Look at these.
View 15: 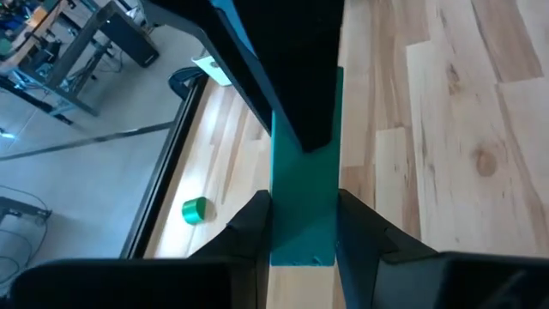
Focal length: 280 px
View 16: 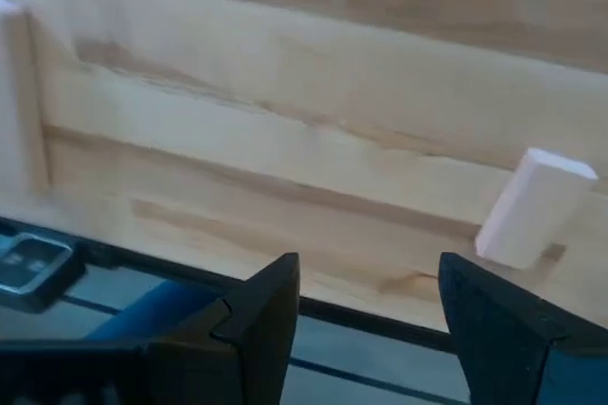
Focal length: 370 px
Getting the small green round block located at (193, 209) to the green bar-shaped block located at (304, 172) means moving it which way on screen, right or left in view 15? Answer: Right
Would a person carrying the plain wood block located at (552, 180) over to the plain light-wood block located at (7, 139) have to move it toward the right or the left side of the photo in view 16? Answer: Left
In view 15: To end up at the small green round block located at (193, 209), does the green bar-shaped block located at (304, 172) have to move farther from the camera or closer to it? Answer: Farther
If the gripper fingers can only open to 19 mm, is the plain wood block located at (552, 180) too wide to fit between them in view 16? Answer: Yes
